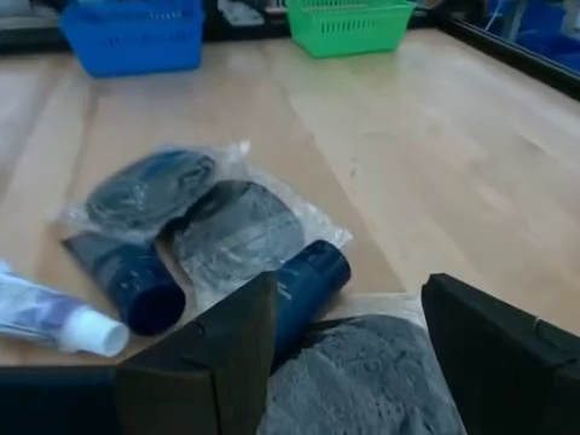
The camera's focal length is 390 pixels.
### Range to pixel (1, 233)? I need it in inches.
roughly 10.0 inches

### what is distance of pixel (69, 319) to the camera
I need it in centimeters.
roughly 17.7 centimeters

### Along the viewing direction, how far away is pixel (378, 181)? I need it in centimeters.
roughly 29.1 centimeters

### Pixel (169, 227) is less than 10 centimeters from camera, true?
no

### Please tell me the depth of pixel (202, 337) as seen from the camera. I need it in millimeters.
roughly 70 millimeters

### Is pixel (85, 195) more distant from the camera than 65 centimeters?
no

